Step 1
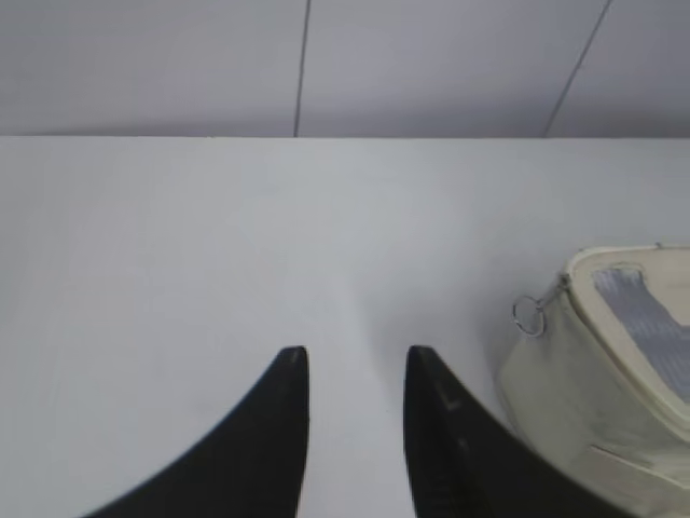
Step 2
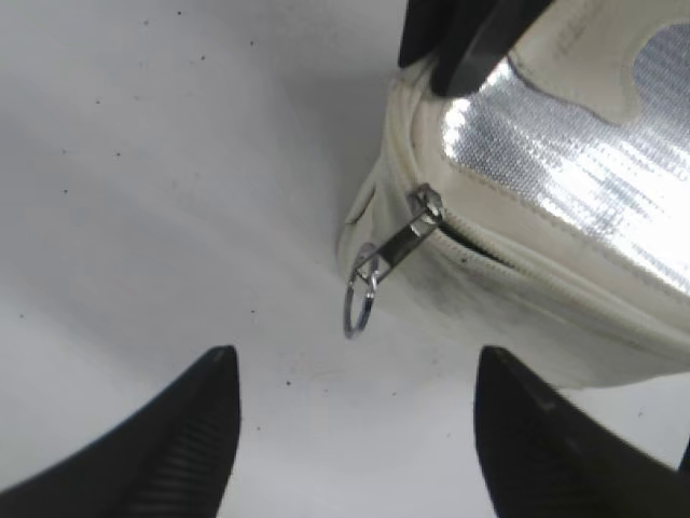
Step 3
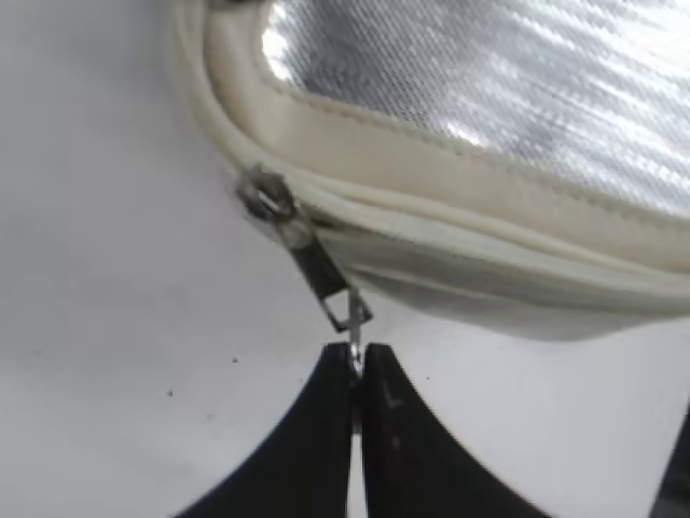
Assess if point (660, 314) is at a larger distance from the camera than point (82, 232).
no
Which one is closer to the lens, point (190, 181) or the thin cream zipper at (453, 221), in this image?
The thin cream zipper at (453, 221) is nearer.
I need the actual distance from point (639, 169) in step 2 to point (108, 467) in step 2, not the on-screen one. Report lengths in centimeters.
Just about 16.1 cm.
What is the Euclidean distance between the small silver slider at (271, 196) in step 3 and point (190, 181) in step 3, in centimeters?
Approximately 15.1 cm.
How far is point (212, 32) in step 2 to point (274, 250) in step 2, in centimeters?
It's about 13.0 cm.
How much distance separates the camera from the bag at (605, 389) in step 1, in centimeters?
31.3 cm or so.
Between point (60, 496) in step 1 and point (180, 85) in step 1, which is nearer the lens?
The nearer one is point (60, 496) in step 1.
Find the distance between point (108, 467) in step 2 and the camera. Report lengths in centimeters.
7.3 cm or so.
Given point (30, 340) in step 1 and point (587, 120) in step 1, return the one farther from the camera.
Point (587, 120) in step 1, I'd say.
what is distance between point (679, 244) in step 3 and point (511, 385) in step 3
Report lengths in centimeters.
The distance is about 14.6 cm.
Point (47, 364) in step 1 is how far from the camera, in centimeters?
Depth: 41.0 cm.
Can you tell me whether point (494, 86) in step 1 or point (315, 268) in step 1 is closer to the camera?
Point (315, 268) in step 1 is the nearer one.
